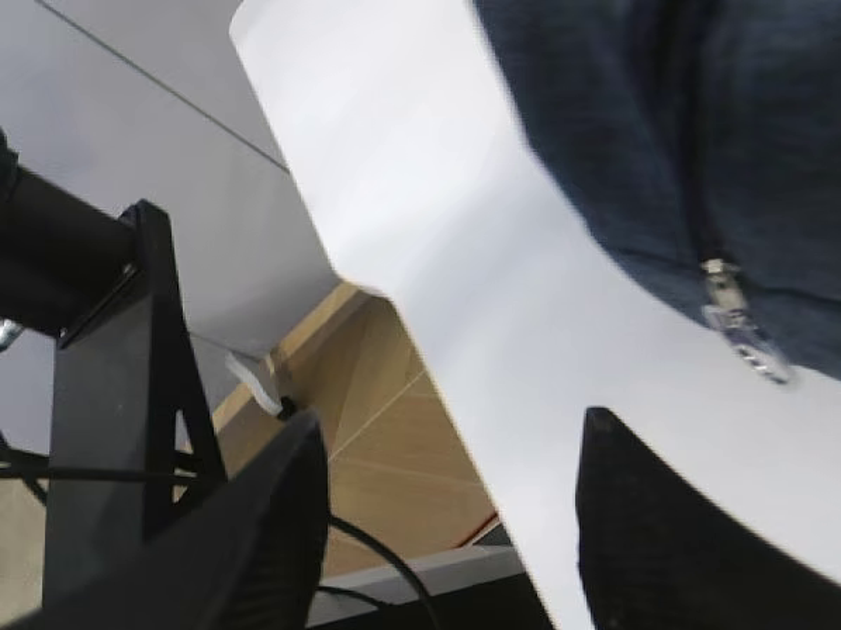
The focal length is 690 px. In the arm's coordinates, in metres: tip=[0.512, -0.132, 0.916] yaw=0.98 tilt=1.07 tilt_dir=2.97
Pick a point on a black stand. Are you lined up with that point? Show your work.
Black stand: at (128, 353)
Where the gripper would land if lowered straight down: (714, 566)
Error right in the picture ≈ -0.368 m
Error up in the picture ≈ 0.176 m
Picture right, in the arm's axes = (cos(yaw), sin(yaw)) = (cos(0.98), sin(0.98)) = (0.557, 0.830)
Picture up, in the arm's axes = (-sin(yaw), cos(yaw)) = (-0.830, 0.557)
Move = error right · picture right + error up · picture up = -0.368 · (0.557, 0.830) + 0.176 · (-0.830, 0.557) = (-0.351, -0.207) m
Target = tip + move = (0.512, -0.132) + (-0.351, -0.207) = (0.161, -0.339) m
Length of the move = √((-0.351)² + (-0.207)²) = 0.407 m
Lined up (within 0.02 m)? 0.407 ≥ 0.02, so no
